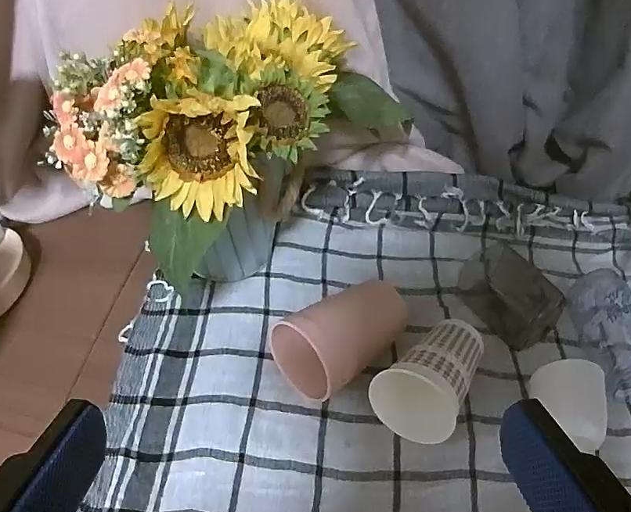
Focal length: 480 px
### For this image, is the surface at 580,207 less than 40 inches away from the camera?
Yes

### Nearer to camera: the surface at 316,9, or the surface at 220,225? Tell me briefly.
Looks like the surface at 220,225.

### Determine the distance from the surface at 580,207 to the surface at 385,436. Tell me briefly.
Looks like 15.7 inches.

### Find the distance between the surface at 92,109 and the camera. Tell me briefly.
Looks like 12.4 inches.

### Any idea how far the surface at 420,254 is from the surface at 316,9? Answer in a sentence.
It's about 11.3 inches.

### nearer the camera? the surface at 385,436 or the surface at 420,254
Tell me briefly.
The surface at 385,436, by the look of it.

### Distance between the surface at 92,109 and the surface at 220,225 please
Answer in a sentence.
It comes to 5.2 inches.

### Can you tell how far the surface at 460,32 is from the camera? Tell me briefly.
Somewhere near 17.1 inches.

